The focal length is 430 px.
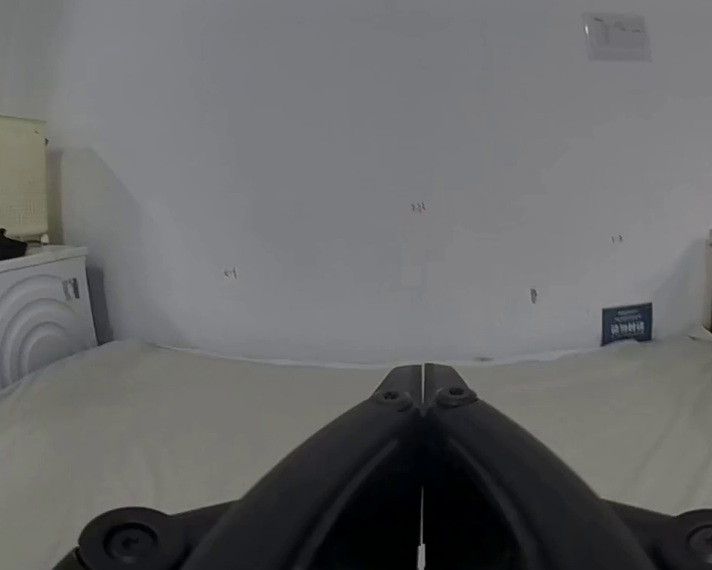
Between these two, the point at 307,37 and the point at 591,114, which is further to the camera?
the point at 307,37

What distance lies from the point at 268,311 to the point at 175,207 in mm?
505

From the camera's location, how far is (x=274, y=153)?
1.32m

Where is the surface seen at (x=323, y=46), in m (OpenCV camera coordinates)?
(-0.124, -0.748, 1.208)

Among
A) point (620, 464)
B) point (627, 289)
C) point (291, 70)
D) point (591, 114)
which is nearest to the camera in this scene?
point (620, 464)

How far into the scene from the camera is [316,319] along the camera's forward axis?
1.40m

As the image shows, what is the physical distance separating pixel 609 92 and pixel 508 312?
76.1cm

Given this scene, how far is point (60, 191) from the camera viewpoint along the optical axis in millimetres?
1599

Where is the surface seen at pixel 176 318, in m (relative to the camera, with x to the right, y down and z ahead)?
(-0.679, 0.147, 1.543)

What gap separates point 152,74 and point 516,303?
1532 mm

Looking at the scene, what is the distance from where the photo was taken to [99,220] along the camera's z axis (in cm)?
156.1

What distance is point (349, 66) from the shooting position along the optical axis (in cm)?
120.3

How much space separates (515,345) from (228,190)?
3.491 feet

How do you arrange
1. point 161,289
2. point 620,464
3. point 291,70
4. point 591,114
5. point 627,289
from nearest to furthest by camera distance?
point 620,464 → point 591,114 → point 627,289 → point 291,70 → point 161,289

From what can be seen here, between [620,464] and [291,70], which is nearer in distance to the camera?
[620,464]

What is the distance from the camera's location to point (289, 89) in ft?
4.14

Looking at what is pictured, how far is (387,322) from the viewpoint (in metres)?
1.34

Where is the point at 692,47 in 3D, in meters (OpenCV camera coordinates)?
(1.093, -0.729, 0.923)

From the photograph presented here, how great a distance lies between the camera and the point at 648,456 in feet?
2.03

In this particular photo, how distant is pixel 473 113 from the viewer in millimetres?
1152

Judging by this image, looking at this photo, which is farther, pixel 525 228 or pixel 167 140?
pixel 167 140

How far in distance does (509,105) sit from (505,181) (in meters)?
0.23

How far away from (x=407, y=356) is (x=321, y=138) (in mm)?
739
